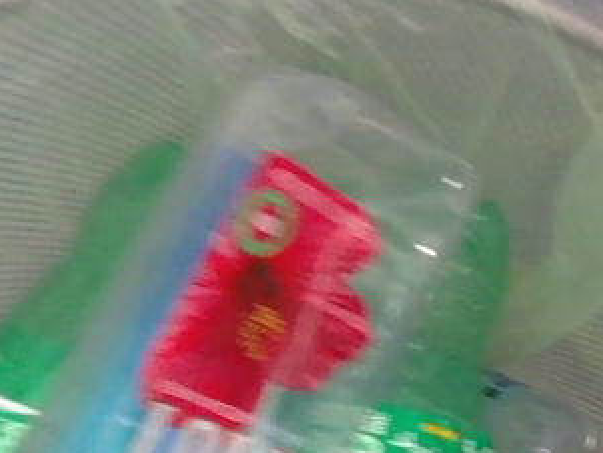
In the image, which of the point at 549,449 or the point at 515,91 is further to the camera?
the point at 549,449

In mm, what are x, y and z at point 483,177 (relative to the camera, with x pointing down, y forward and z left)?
(-14, 216, -51)

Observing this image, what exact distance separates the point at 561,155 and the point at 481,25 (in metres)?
0.037

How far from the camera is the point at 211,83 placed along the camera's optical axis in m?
0.209

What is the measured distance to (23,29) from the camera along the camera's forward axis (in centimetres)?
18.4

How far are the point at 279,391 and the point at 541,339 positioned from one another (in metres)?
0.114

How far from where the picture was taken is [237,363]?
17.0 centimetres

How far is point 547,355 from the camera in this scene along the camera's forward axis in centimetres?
25.5

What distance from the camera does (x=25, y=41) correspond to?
18.7 cm

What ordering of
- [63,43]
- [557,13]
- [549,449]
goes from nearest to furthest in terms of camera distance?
[557,13]
[63,43]
[549,449]

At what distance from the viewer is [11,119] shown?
19.9 cm

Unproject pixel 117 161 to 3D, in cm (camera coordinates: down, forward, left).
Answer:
(-1.8, 22.8, 5.2)

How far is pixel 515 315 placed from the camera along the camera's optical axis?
252mm

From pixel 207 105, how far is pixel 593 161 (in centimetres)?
10.3

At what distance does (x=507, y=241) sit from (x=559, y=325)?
0.036 metres

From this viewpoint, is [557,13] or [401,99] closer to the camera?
[557,13]

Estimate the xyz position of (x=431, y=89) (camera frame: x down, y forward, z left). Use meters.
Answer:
(-0.035, 0.200, -0.034)

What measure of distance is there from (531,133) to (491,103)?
0.013 metres

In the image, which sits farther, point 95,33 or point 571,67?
point 95,33

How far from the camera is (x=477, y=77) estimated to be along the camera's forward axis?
191 mm

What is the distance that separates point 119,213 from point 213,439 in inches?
3.07

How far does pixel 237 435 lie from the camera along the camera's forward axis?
0.549 ft

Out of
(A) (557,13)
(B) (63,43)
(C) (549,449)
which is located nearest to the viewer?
(A) (557,13)
